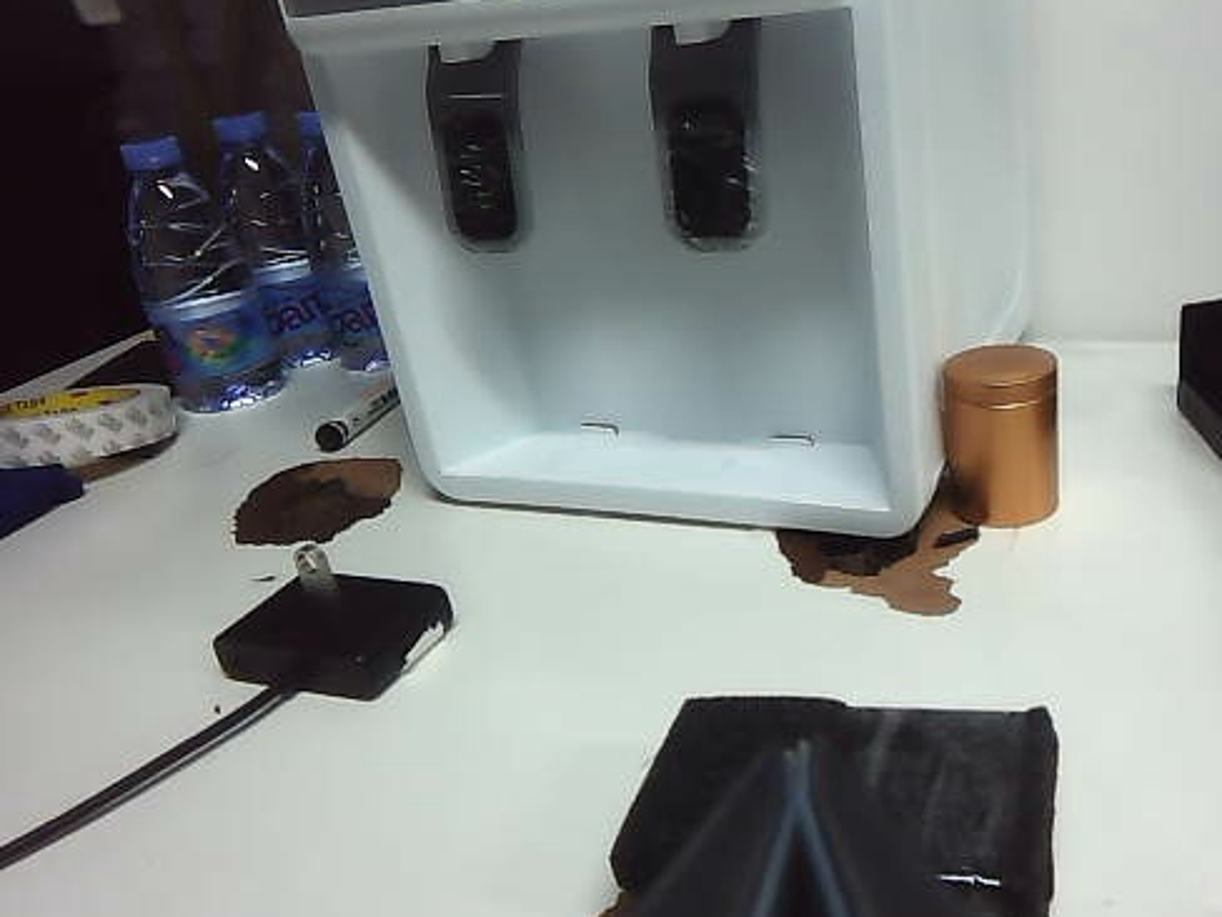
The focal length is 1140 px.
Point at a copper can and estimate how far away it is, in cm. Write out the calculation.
Pixel: (997, 437)
Opposite edges: (999, 344), (999, 527)
Apparent size = 527 − 344 = 183 px
Physical size ≈ 7.6 cm
Distance from the camera = focal length × physical size ÷ apparent size = 1140 × 7.6 ÷ 183 = 47.3 cm
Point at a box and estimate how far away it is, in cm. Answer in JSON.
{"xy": [336, 632], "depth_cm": 42.4}
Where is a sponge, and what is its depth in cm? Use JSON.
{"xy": [950, 777], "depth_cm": 28.7}
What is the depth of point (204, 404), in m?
0.716
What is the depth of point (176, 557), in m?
0.537
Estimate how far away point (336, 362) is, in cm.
75.8
